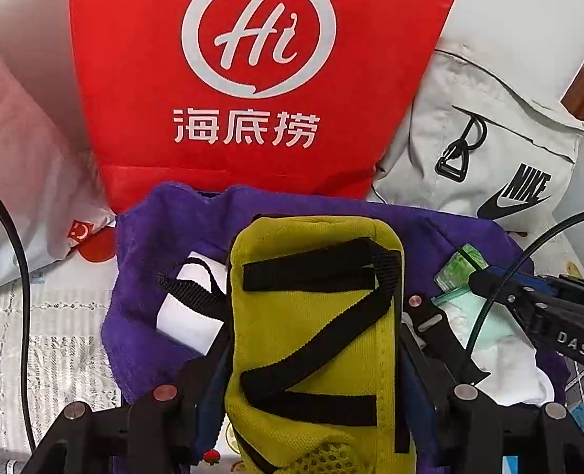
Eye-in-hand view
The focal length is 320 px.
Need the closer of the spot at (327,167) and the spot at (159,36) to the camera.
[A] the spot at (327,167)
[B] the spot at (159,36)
[B]
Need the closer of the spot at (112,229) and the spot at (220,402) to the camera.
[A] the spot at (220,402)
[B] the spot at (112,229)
[A]
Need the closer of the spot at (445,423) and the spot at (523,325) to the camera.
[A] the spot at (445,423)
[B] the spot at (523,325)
[A]
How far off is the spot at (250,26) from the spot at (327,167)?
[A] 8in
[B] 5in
[B]
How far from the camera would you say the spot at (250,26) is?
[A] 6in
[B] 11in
[A]
